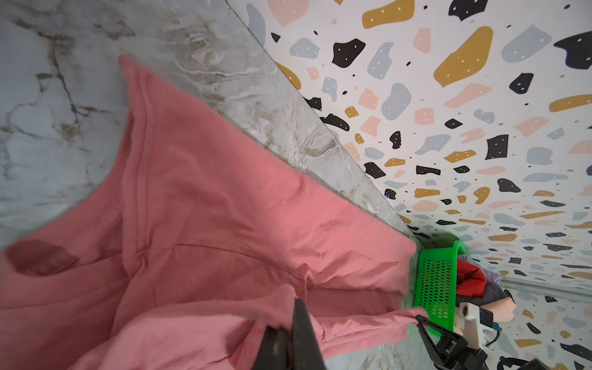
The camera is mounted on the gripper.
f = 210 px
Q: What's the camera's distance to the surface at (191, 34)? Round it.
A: Roughly 21 centimeters
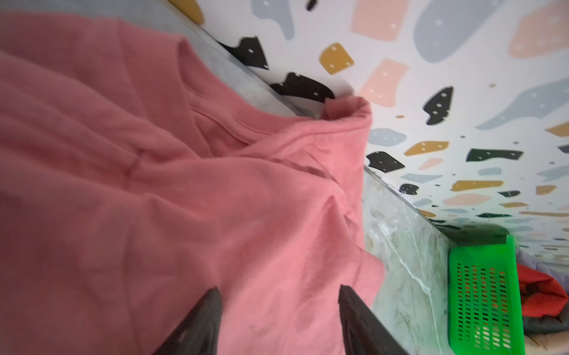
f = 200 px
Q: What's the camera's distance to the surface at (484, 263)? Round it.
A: Roughly 37 centimeters
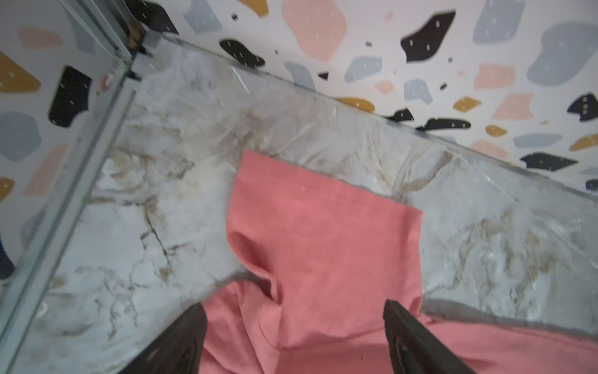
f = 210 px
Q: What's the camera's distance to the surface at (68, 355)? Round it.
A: Roughly 16 centimeters
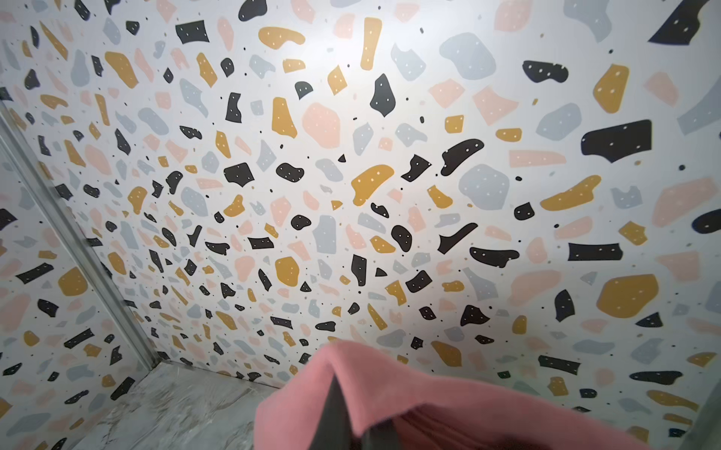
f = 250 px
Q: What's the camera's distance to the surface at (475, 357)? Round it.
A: Roughly 42 centimeters
